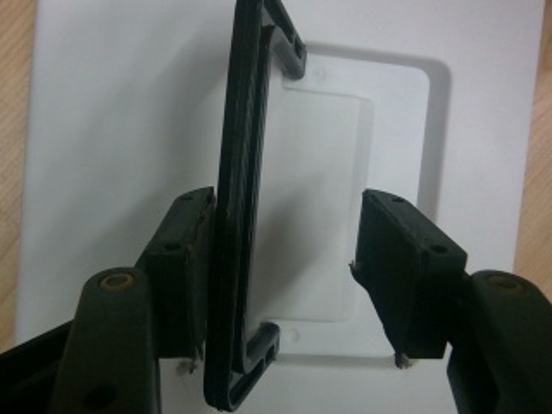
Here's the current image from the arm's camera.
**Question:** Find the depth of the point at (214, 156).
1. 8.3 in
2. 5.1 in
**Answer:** 2

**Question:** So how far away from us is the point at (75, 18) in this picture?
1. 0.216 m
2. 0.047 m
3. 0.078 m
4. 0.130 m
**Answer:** 4

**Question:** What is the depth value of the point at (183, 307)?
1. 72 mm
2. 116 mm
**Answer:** 1

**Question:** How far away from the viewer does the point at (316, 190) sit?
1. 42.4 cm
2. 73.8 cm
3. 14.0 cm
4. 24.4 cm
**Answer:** 3

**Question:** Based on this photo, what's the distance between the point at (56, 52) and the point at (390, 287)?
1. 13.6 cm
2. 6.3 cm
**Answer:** 1

